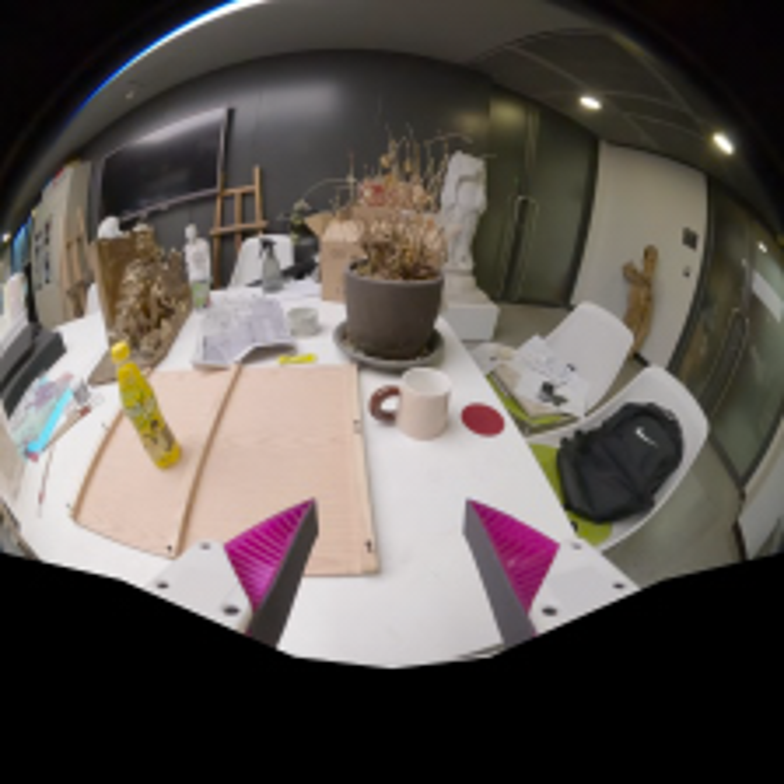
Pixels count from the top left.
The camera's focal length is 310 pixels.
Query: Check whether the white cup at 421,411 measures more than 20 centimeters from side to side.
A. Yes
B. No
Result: B.
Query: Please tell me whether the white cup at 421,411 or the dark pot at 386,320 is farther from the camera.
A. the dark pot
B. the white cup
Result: A.
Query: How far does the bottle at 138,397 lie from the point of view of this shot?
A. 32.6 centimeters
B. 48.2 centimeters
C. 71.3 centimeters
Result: A.
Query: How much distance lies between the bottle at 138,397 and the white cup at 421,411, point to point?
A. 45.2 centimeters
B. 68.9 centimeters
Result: A.
